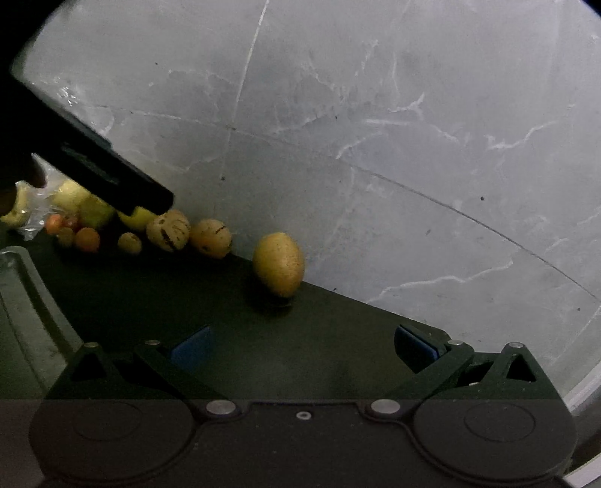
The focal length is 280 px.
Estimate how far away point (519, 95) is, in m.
0.17
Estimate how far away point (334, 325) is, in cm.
27.7
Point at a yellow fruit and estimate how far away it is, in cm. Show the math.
Location: (278, 261)
Edge pixels: (258, 242), (300, 283)
Span in the image = √((300 - 258)² + (283 - 242)²) = 59 px
Physical span ≈ 5.9 cm
Depth = focal length · physical span / span in the image = 280 · 5.9 / 59 = 28.0 cm
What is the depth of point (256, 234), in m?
0.30
